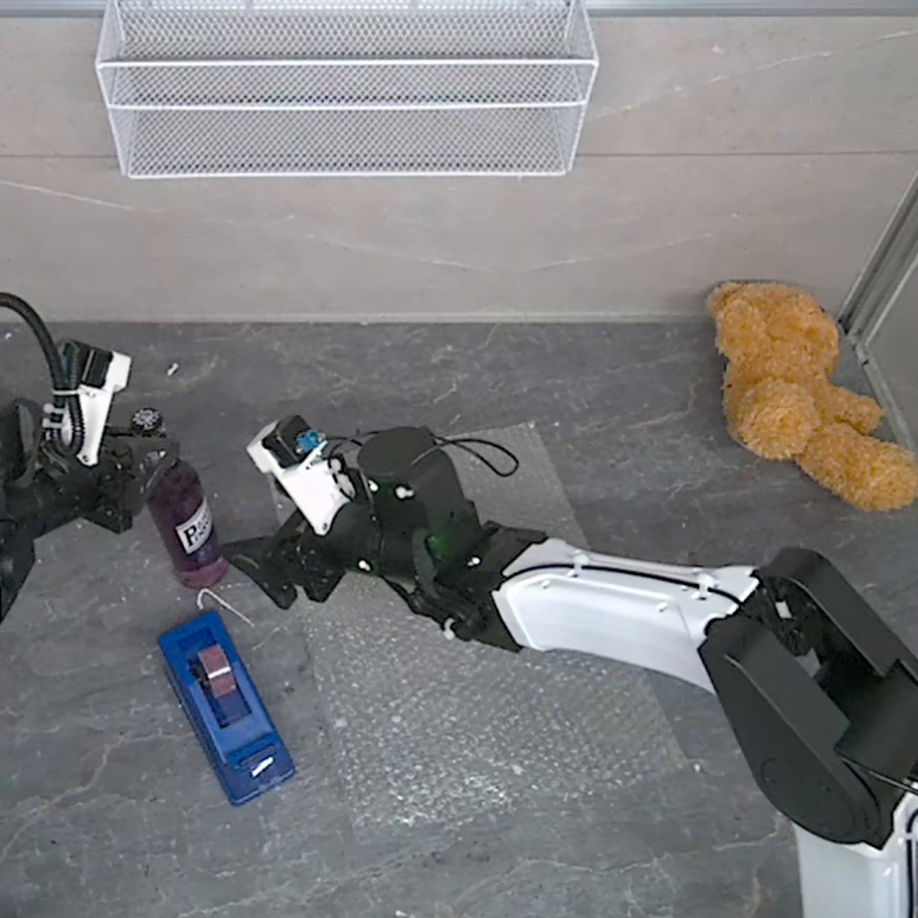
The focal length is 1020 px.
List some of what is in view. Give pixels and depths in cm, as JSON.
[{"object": "brown teddy bear", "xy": [787, 408], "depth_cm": 94.9}, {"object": "white wire mesh basket", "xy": [486, 112], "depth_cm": 100.6}]
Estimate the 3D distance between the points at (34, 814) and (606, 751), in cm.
49.8
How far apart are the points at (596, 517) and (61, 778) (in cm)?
58.0
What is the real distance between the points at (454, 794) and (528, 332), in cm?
57.6
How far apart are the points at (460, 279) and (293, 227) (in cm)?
21.2
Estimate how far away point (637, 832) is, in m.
0.858
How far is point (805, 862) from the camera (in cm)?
59.3
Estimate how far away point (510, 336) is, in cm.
123.3
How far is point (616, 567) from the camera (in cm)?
63.7
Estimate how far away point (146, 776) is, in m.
0.889
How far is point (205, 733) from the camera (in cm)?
86.6
